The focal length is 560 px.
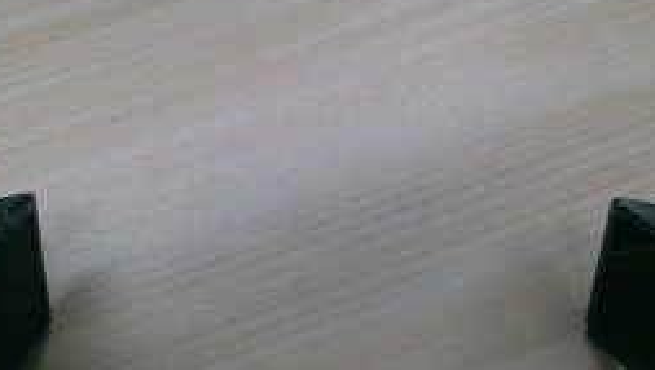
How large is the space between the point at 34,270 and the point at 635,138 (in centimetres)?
11.6

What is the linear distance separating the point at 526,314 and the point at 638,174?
3.9cm

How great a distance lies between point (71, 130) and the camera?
0.11 metres

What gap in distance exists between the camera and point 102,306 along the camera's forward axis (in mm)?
97

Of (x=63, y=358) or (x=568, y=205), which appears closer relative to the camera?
(x=63, y=358)

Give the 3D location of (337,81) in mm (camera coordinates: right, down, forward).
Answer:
(2, -22, 122)

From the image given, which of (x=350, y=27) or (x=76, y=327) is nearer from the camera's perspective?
(x=76, y=327)

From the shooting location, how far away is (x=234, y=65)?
0.401 feet

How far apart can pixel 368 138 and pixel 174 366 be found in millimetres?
58

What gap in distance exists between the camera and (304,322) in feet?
0.32

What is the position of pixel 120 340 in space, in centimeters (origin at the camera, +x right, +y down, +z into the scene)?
(-3.6, 2.7, 9.4)

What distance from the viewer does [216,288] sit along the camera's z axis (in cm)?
10.0

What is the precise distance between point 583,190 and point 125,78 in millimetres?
97

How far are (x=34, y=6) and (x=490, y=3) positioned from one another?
10.7 centimetres

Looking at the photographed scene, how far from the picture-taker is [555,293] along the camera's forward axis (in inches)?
4.14

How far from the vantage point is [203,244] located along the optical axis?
0.340ft

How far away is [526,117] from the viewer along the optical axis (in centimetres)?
12.2

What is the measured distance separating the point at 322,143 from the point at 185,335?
4.6 centimetres

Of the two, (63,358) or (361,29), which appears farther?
(361,29)

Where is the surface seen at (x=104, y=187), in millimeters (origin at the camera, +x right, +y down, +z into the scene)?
(-44, 1, 107)

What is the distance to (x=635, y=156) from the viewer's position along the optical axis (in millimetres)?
119
